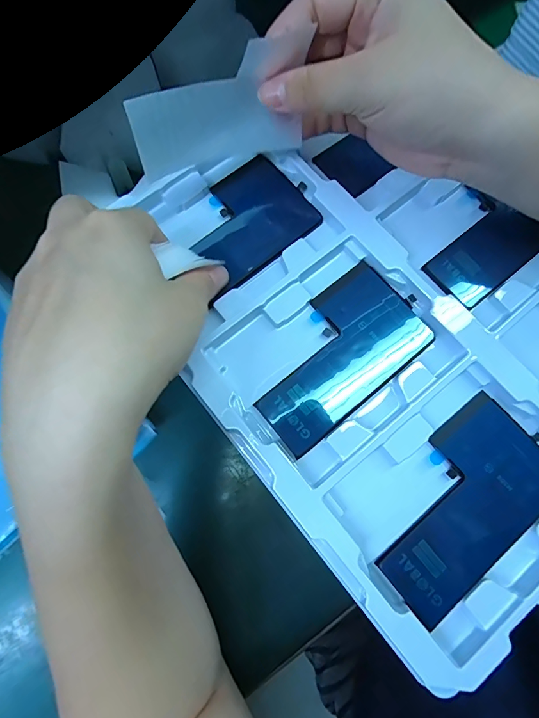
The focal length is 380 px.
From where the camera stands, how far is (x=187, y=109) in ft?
0.64

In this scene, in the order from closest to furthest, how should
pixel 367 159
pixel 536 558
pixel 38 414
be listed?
1. pixel 38 414
2. pixel 536 558
3. pixel 367 159

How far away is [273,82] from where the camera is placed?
199 mm

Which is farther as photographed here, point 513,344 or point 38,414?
point 513,344

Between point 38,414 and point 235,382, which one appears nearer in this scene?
point 38,414

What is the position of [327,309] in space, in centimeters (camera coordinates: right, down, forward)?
(3.5, -3.0, 23.2)

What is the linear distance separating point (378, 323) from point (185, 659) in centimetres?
20.5

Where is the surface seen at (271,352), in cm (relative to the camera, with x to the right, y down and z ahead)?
(0.1, -0.4, 23.1)

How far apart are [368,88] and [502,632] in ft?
0.87

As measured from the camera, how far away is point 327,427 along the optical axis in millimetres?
215

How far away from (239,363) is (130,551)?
0.11 metres

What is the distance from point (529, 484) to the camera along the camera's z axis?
0.20 meters

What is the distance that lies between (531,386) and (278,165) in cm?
20.5

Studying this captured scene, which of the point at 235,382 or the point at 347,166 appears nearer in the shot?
the point at 235,382

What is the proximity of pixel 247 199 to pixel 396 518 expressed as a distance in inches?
8.76

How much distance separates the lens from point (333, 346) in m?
0.23

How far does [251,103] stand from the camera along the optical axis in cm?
20.6

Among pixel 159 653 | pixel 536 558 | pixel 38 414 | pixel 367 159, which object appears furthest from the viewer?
pixel 367 159

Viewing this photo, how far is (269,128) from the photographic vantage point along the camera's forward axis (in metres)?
0.22

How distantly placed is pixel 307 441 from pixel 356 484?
36mm

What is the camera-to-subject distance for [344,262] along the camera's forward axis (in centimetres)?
24.2

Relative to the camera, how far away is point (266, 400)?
0.714 ft

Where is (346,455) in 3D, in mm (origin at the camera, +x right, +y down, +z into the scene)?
(42, 52, 207)
